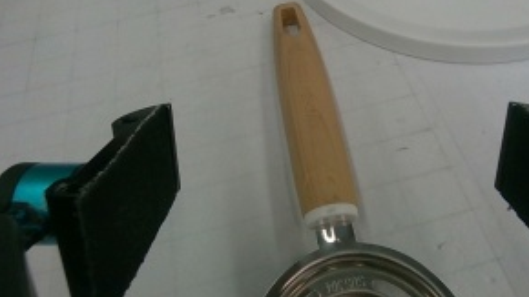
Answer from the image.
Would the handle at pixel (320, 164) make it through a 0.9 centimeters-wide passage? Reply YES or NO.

NO

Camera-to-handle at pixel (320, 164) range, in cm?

15.0 centimeters

